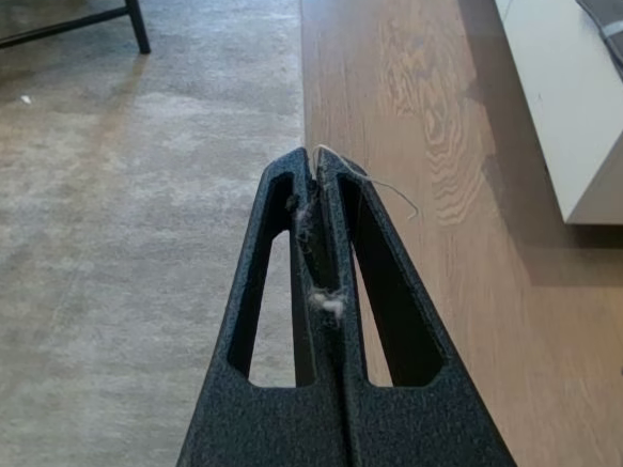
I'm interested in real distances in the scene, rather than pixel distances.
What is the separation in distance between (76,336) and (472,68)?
3.680ft

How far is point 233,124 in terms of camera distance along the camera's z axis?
1558 mm

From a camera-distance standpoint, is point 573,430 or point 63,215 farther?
point 63,215

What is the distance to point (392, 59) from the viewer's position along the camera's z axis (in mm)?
1725

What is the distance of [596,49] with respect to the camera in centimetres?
119.0

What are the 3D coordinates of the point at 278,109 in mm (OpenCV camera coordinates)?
(-80, -288, 1594)

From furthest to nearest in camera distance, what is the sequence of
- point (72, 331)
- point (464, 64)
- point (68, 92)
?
point (464, 64)
point (68, 92)
point (72, 331)

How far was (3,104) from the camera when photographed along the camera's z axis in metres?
1.547

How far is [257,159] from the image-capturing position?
1468 mm

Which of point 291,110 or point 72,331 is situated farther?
point 291,110

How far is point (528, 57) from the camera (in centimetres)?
149.3

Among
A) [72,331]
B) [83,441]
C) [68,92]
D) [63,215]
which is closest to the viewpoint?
[83,441]

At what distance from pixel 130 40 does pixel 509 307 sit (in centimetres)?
109.2

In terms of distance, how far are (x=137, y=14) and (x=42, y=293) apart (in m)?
0.702

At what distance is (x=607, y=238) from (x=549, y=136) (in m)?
0.251

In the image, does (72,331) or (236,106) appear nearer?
(72,331)

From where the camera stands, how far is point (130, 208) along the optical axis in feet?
4.616

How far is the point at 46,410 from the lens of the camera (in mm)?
1162

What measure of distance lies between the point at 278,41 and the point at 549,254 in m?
0.824

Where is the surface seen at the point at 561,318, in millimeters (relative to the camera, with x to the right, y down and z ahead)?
(461, 157, 1341)

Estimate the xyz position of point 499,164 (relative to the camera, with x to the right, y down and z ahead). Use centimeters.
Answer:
(40.6, -15.4, 155.1)

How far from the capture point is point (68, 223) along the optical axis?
1.375 meters

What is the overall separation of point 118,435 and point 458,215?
2.611 ft
